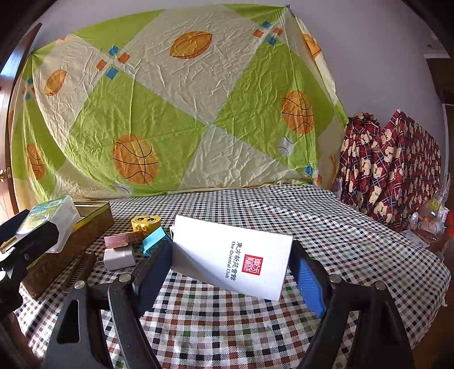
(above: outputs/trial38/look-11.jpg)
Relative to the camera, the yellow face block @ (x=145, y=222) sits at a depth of 28 cm.
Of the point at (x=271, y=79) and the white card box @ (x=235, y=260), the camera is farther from the point at (x=271, y=79).
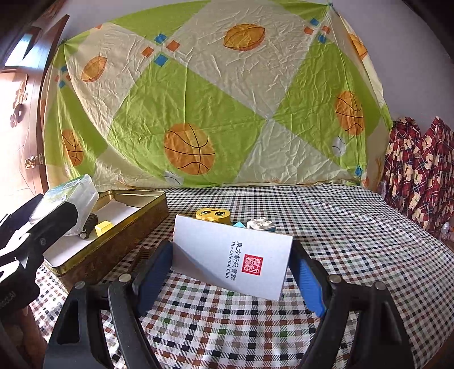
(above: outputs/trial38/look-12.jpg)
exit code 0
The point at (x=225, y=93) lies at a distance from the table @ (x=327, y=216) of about 42 cm.
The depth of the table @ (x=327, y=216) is 33 cm.
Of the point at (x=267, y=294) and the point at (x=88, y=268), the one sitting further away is the point at (x=88, y=268).
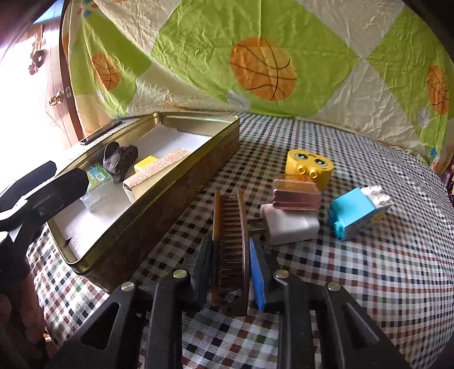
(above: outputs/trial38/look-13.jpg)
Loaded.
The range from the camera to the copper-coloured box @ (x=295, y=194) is 14 cm.
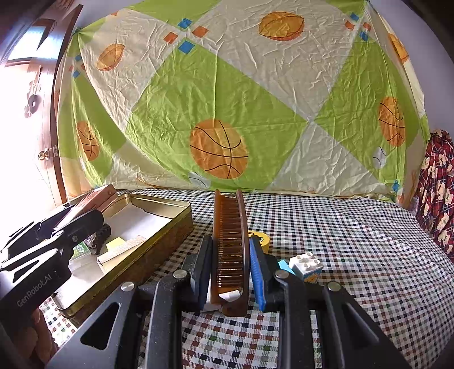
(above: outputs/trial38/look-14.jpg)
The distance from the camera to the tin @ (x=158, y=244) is 23 cm.
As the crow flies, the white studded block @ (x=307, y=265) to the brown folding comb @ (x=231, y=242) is 12 cm.
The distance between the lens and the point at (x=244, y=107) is 40 cm.
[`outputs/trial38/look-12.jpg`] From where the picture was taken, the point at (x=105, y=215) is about 34 cm away.
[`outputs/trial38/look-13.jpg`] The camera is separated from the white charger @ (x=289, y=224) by 14 cm.
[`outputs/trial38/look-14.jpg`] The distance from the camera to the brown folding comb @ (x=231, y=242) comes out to 11 cm.
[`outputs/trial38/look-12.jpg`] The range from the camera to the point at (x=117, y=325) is 4 cm.
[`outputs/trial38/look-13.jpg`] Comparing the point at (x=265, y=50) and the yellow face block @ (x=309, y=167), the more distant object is the point at (x=265, y=50).
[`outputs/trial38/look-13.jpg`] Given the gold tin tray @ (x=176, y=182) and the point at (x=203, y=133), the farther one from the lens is the point at (x=203, y=133).
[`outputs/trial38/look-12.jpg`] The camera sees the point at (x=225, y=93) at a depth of 44 cm.
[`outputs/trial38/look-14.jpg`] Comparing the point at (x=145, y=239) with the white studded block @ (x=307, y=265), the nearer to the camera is the white studded block @ (x=307, y=265).
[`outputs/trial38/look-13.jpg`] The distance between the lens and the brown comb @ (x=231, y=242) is 12 cm.
